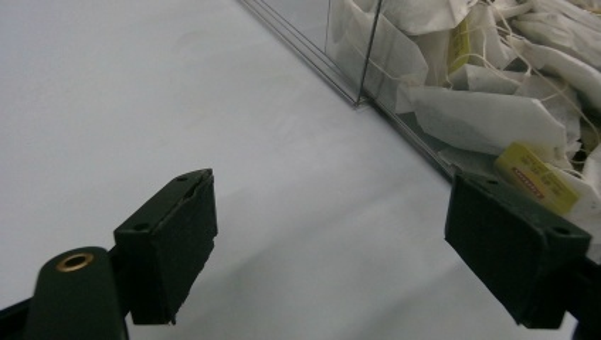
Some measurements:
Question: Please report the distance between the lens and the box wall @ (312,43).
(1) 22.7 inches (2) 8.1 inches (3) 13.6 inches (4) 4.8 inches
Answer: (2)

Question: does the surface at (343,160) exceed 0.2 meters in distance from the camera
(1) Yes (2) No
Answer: (2)

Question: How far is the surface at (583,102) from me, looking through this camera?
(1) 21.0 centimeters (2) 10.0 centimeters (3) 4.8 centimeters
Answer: (2)

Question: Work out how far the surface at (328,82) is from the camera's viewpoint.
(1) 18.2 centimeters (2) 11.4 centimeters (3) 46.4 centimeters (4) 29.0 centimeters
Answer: (1)

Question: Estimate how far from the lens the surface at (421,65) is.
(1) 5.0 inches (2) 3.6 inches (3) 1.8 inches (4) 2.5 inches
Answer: (1)

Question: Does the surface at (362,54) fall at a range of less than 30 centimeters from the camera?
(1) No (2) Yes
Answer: (2)

